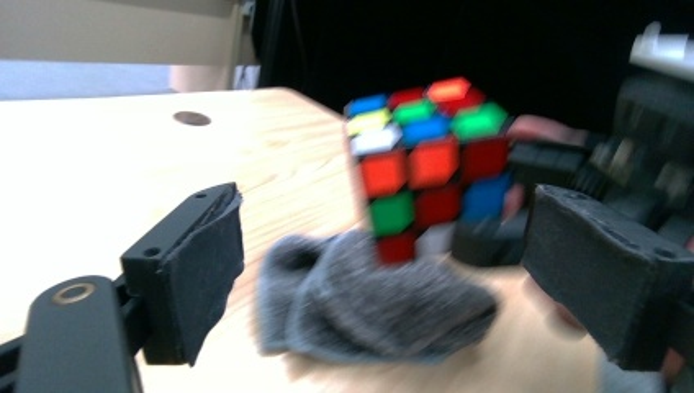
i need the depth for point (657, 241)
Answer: Roughly 0.067 meters from the viewpoint.
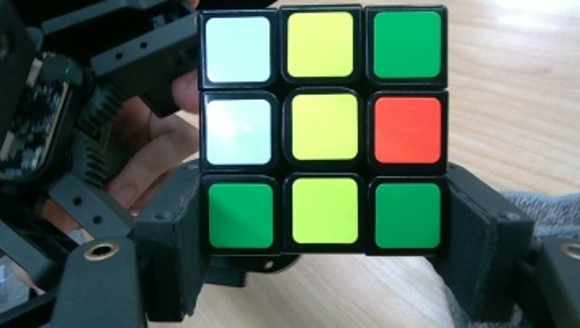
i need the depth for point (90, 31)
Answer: Roughly 0.141 meters from the viewpoint.
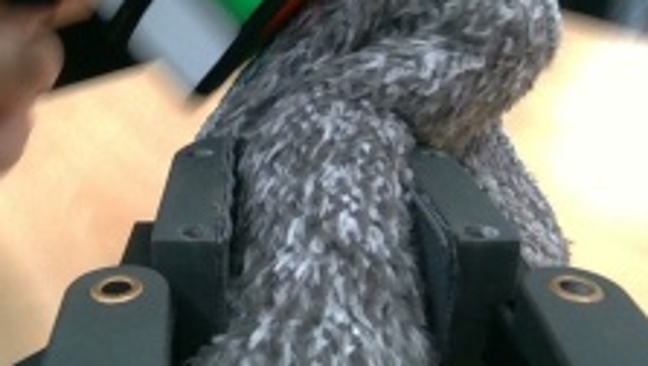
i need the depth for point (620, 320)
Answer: Roughly 0.070 meters from the viewpoint.
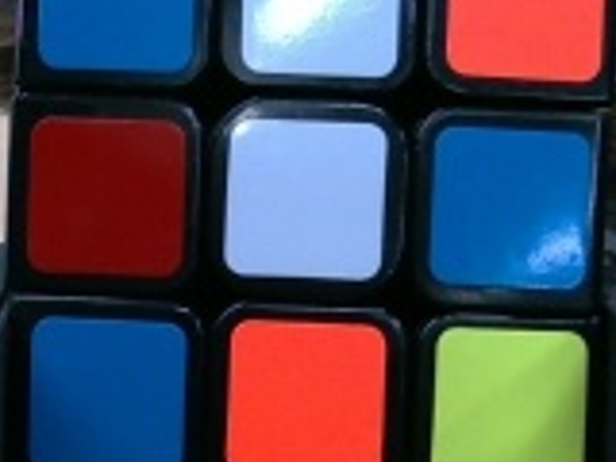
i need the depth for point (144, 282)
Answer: Roughly 0.084 meters from the viewpoint.
